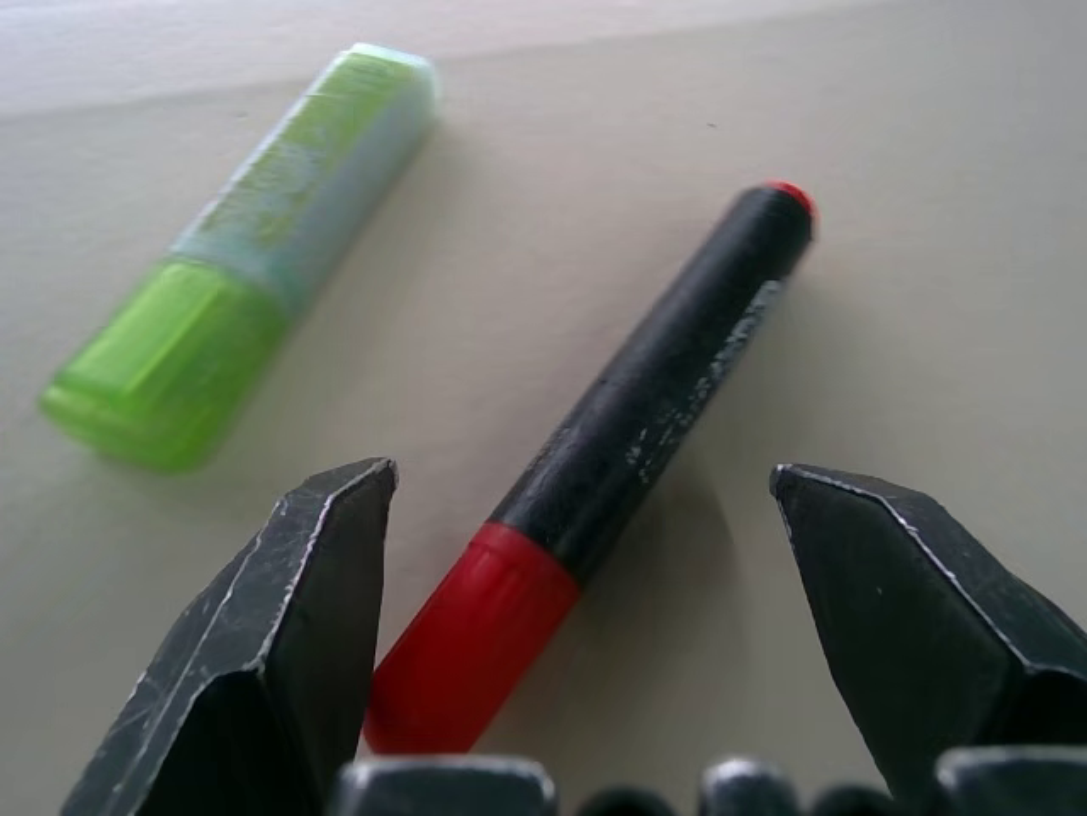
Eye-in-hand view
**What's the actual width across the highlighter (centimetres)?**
2.6

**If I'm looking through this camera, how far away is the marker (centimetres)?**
10.6

